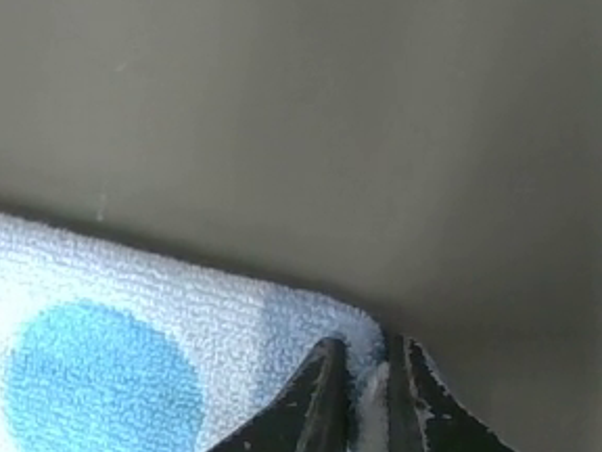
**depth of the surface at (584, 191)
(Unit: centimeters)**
13.7cm from the camera.

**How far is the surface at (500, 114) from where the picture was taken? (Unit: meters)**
Estimated at 0.140m.

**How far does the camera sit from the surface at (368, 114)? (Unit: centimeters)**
Approximately 14.9cm.

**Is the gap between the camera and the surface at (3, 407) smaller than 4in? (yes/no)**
No.

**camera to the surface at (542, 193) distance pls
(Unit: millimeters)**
Approximately 139mm.

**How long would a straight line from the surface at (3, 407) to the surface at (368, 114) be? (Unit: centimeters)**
About 9.9cm apart.

